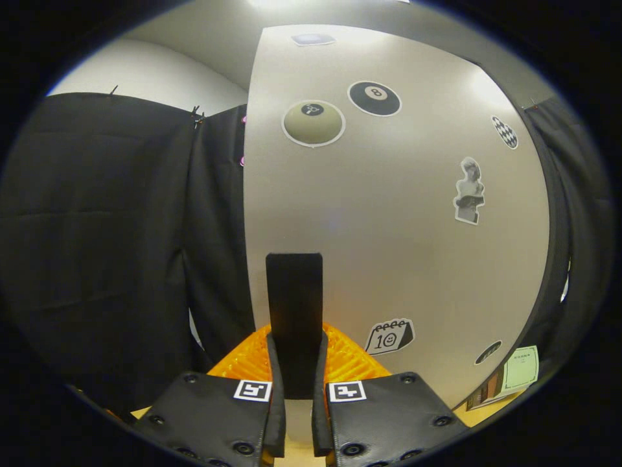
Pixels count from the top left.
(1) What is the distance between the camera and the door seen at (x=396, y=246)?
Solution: Approx. 0.145m
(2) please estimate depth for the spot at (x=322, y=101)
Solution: Approx. 0.142m
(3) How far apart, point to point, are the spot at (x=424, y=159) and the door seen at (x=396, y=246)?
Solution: Approx. 0.084m
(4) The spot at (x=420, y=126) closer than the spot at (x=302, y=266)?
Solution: Nope
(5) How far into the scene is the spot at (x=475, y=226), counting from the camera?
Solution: Approx. 0.139m
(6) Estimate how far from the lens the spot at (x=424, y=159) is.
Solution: Approx. 0.140m
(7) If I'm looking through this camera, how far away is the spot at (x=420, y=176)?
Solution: Approx. 0.141m
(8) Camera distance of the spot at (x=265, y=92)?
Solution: Approx. 0.144m
